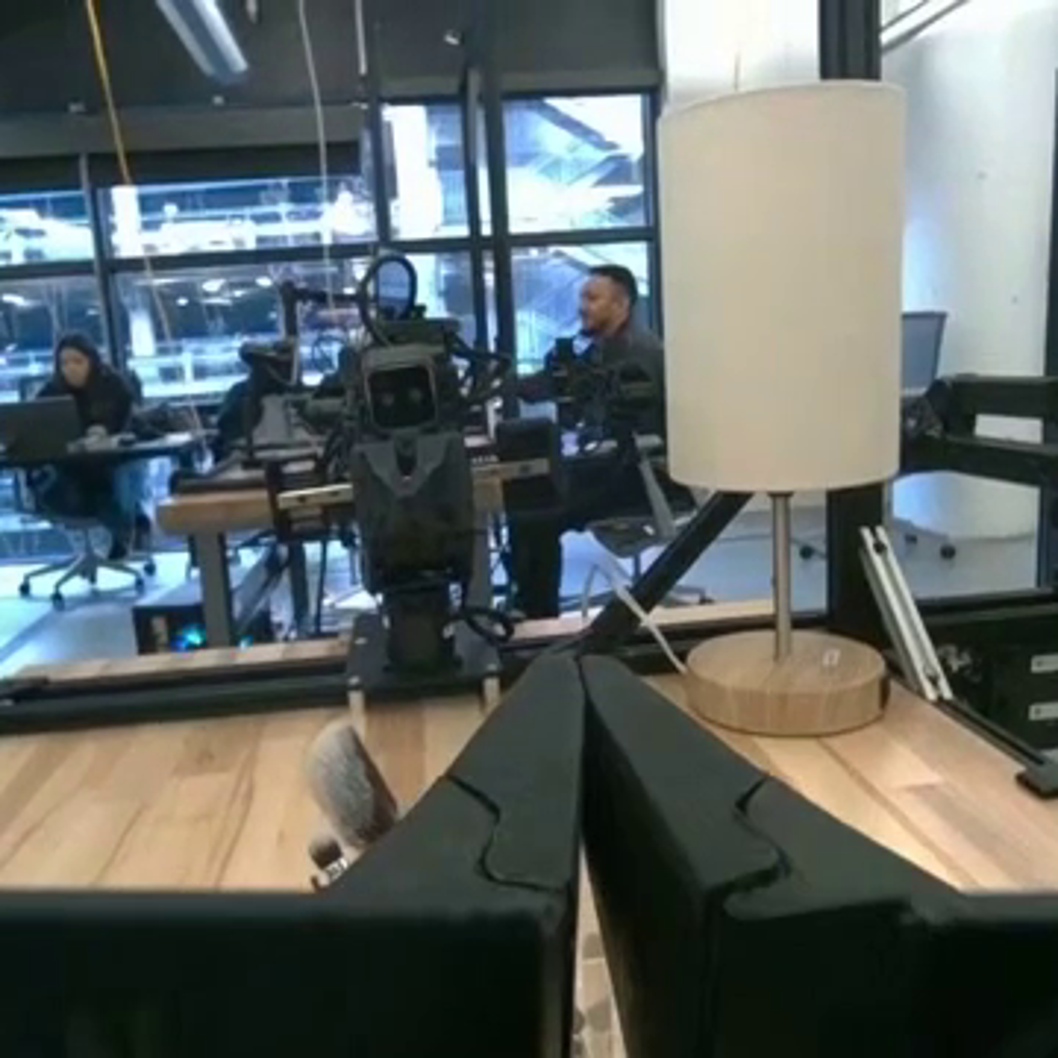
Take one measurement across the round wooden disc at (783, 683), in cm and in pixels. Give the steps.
Actual span: about 13.7 cm
Edge pixels: (686, 683), (883, 683)
Apparent span = 883 - 686 = 197 px
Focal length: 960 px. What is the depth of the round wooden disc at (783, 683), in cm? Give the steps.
Distance = focal length * actual span / apparent span = 960 * 13.7 / 197 = 66.8 cm
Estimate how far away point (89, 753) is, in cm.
71.8
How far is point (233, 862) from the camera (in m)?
0.544
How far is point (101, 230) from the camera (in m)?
4.393
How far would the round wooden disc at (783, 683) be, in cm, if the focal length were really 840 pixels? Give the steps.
Distance = focal length * actual span / apparent span = 840 * 13.7 / 197 = 58.4 cm
